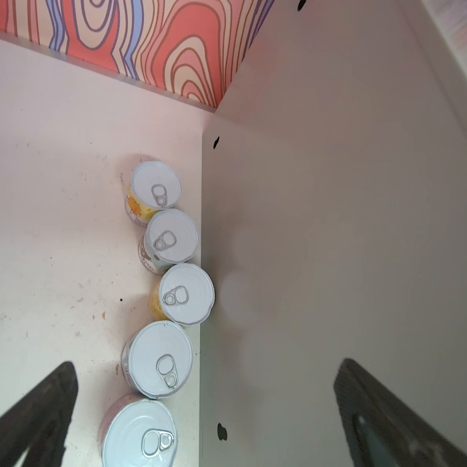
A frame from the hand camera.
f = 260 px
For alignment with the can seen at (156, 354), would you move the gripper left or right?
Left
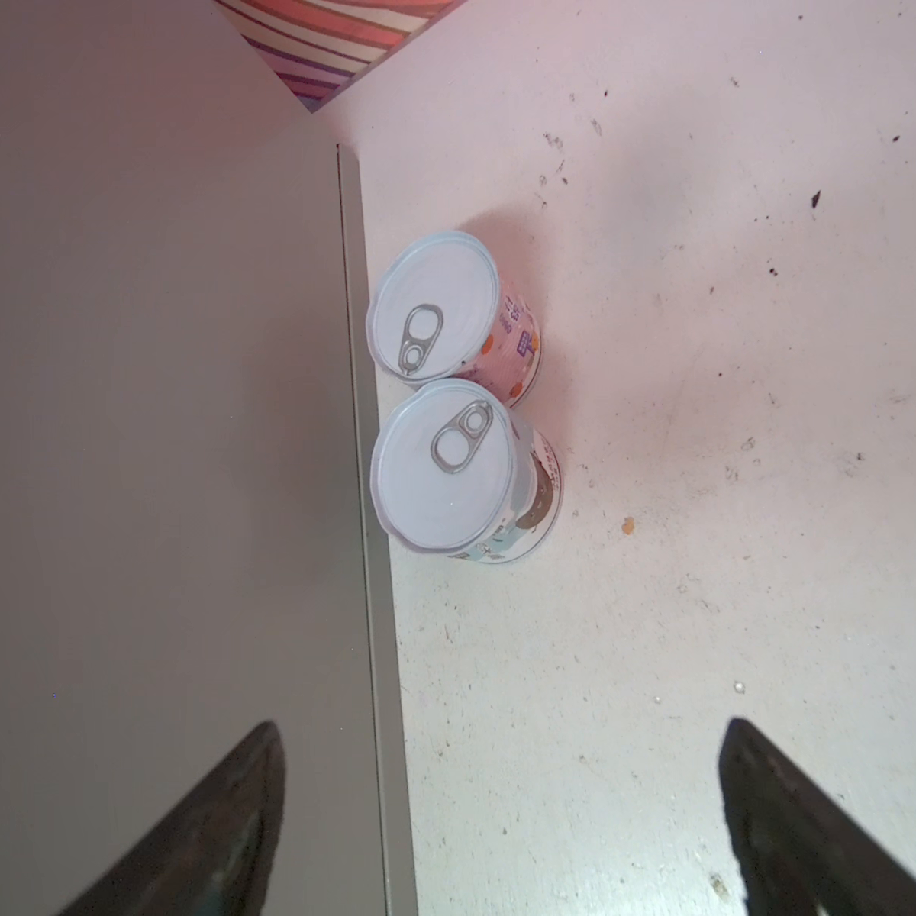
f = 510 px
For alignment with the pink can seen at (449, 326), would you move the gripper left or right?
Left
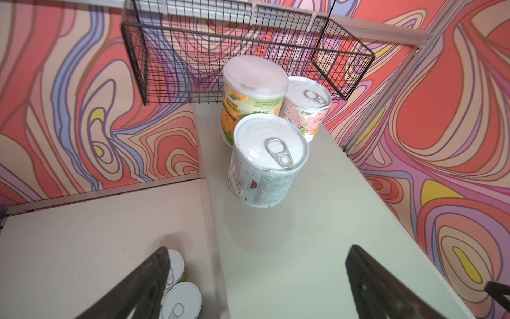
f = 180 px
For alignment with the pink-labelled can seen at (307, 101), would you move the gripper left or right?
Right
